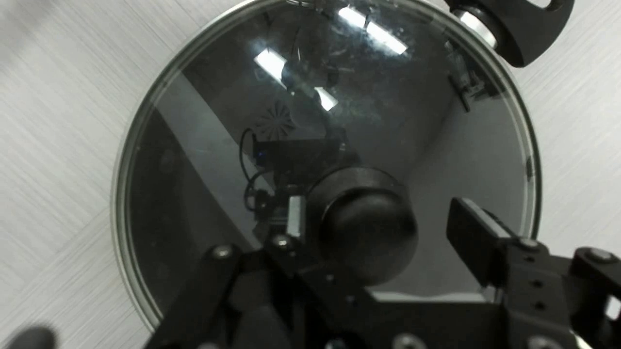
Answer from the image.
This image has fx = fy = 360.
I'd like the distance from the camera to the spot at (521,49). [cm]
20.9
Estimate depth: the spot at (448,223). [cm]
17.2
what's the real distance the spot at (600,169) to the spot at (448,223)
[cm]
28.4
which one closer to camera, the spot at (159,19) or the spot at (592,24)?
spot at (159,19)
